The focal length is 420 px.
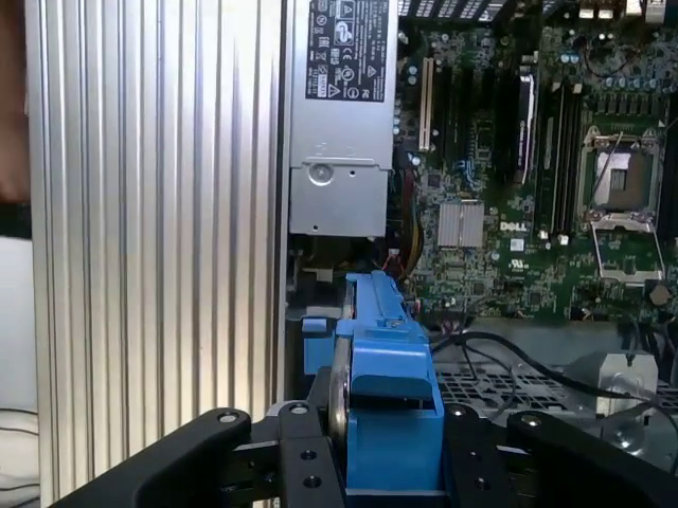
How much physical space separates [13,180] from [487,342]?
0.589 metres

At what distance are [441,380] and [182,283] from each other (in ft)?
0.935

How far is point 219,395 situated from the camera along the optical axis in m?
0.454

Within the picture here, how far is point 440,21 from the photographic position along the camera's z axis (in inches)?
15.48

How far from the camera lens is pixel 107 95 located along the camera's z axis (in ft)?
1.411

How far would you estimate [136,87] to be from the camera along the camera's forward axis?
0.428 meters

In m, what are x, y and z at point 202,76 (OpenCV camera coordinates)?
(-0.140, -0.187, 0.426)

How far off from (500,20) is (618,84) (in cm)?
12.8

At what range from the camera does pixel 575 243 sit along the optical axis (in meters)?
0.414

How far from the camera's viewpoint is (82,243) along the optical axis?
17.48 inches

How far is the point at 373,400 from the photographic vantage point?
0.105m

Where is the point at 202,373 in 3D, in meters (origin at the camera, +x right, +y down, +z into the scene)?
(-0.148, 0.124, 0.453)

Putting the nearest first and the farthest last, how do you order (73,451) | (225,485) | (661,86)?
(225,485), (661,86), (73,451)

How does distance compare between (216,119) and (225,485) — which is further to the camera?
(216,119)

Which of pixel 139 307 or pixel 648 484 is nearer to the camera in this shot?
pixel 648 484

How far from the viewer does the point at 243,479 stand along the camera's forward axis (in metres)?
0.103

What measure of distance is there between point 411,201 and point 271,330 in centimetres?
20.5
